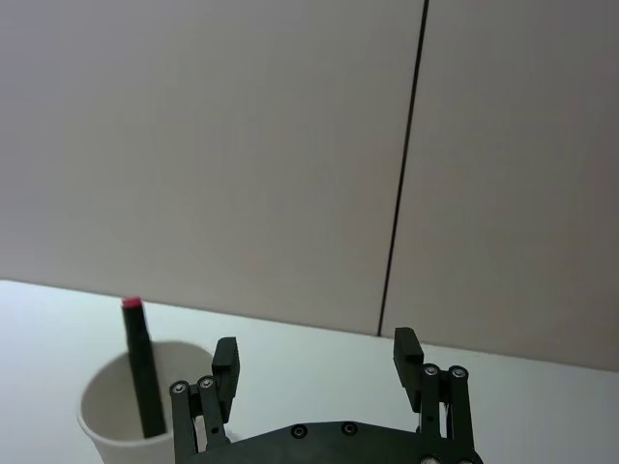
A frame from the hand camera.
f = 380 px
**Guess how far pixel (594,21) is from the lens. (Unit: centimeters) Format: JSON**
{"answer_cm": 30.1}

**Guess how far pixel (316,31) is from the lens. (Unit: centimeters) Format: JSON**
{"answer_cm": 34.5}

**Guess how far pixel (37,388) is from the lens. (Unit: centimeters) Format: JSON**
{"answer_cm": 38.8}

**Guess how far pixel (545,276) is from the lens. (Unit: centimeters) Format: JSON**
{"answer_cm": 39.8}

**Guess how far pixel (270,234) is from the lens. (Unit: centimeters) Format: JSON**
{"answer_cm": 44.3}

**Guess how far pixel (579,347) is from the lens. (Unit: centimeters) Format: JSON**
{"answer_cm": 42.5}

